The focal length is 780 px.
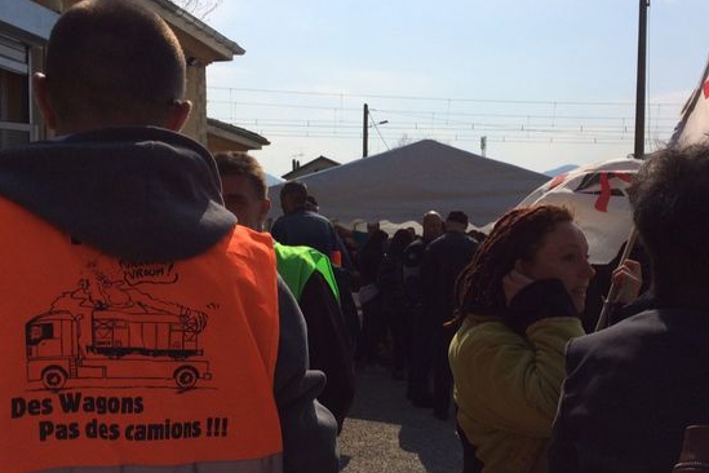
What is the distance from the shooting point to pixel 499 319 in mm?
2244

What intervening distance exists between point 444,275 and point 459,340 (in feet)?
15.8

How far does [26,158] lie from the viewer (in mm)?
1232

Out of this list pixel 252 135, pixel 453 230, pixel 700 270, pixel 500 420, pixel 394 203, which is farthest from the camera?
pixel 252 135

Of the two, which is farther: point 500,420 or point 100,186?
point 500,420

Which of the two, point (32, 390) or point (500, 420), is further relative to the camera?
point (500, 420)

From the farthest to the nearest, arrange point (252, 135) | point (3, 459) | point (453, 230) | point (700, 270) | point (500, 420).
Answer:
point (252, 135) > point (453, 230) > point (500, 420) > point (700, 270) > point (3, 459)

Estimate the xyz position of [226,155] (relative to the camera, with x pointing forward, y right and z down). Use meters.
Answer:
(2.90, -0.47, -0.30)

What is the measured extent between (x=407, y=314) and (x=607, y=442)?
7.46 metres

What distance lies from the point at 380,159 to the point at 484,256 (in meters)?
6.99

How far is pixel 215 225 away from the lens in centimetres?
131

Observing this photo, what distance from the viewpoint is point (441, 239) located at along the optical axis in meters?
7.19

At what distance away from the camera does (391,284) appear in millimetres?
8987

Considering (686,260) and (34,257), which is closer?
(34,257)

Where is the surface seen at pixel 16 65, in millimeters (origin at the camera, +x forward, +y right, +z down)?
(5199, -2250, -1138)

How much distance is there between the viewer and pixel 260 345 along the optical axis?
130cm

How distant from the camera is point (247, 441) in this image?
1255mm

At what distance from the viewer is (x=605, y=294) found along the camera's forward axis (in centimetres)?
505

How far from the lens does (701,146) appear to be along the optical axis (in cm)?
157

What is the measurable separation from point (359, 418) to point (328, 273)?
5.13 m

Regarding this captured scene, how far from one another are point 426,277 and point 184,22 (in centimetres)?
447

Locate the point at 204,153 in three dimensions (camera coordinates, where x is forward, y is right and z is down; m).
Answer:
(1.36, -0.26, -0.14)

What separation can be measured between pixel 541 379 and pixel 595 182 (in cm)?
185
